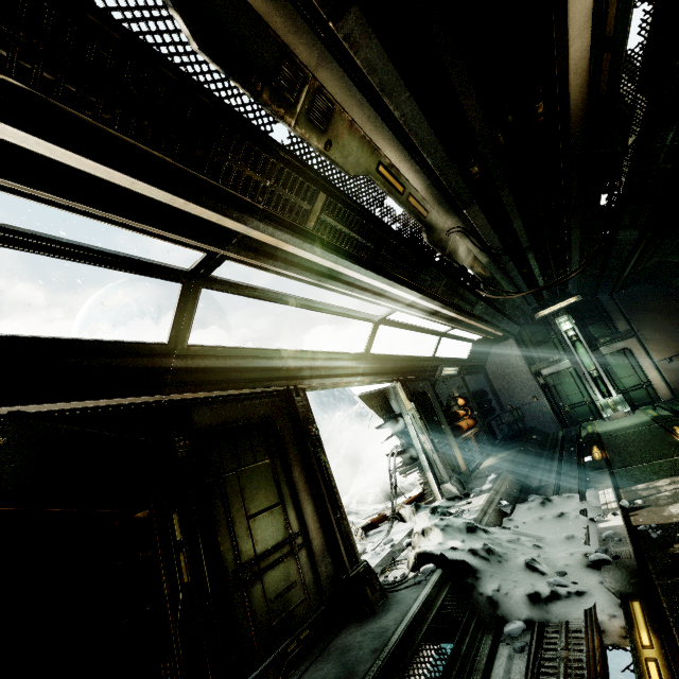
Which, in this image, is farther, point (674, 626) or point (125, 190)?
point (674, 626)

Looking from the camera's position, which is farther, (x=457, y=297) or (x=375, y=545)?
(x=457, y=297)

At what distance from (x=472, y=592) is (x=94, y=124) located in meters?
5.32

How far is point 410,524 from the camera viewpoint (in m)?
6.47

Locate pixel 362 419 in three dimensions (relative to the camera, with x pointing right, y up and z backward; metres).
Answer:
(1.65, -5.78, -24.52)

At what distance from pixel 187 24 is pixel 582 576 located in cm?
589

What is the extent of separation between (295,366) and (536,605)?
3729mm

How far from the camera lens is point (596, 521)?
16.3 ft

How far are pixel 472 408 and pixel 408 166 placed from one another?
9.54 meters

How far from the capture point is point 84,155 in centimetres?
181

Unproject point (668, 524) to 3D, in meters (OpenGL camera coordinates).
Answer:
(4.15, -2.33, -4.28)

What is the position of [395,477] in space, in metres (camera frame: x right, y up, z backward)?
(1.16, -2.89, -7.08)

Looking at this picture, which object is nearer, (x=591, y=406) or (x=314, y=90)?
(x=314, y=90)

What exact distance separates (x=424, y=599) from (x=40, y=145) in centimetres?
490

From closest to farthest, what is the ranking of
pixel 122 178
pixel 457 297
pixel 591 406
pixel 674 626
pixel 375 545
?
pixel 122 178, pixel 674 626, pixel 375 545, pixel 457 297, pixel 591 406

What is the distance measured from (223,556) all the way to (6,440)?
1.98 metres

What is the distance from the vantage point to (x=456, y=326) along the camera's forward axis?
874 cm

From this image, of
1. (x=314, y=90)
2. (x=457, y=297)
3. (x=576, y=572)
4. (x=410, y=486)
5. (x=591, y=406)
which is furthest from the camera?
(x=591, y=406)

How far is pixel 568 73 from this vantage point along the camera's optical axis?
10.6ft

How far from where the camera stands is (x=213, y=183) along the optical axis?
90.4 inches

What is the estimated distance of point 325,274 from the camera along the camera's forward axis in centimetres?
388

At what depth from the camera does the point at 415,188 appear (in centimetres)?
404

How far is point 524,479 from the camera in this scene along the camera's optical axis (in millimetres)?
7957
